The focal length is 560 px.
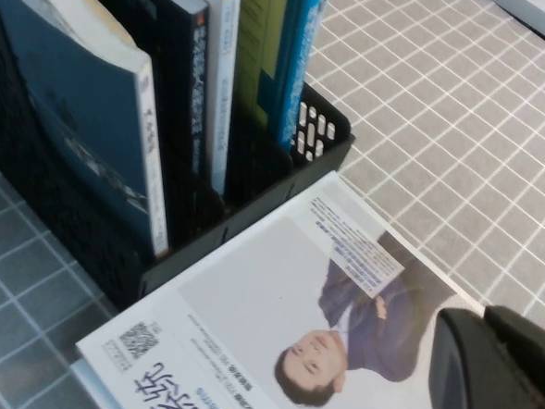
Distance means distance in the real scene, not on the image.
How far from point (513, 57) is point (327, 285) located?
577mm

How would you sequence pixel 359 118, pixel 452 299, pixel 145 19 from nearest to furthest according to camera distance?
pixel 145 19
pixel 452 299
pixel 359 118

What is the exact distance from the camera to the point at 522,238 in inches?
24.61

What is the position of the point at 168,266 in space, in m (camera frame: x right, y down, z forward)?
(-0.078, 0.046, 0.417)

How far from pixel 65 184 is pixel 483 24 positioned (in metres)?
0.737

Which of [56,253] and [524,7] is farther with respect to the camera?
[524,7]

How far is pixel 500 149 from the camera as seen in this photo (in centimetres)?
71.1

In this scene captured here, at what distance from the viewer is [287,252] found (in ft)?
1.586

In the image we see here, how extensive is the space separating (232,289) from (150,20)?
0.694 ft

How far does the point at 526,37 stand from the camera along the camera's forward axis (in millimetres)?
908

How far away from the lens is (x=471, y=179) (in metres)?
0.664

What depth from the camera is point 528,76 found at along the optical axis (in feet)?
2.748

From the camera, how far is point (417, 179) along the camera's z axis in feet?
2.110

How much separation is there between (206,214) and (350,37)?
44.3 centimetres

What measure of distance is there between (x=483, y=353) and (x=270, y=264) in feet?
1.259

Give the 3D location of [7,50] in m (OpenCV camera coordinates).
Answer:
(-0.179, -0.104, 0.377)

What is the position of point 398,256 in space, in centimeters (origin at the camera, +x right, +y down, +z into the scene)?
(11.4, 4.8, 51.0)

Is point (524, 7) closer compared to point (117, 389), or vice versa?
point (117, 389)

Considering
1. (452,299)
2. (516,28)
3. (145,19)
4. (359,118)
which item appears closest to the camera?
(145,19)

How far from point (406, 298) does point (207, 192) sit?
0.194 metres

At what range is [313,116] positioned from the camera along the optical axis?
1.831 feet

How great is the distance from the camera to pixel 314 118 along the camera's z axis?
0.550 metres

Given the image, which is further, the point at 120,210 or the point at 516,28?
the point at 516,28
